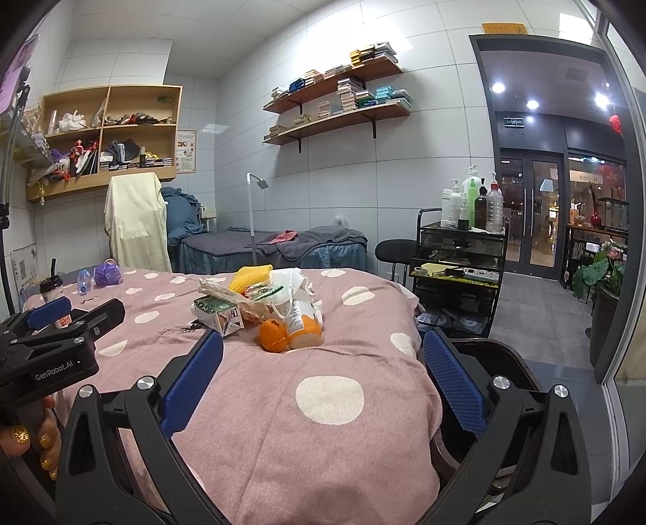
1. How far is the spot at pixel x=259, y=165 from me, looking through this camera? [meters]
2.27 m
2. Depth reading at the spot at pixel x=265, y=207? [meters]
2.31 m
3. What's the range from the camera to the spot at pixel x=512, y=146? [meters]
2.93 m
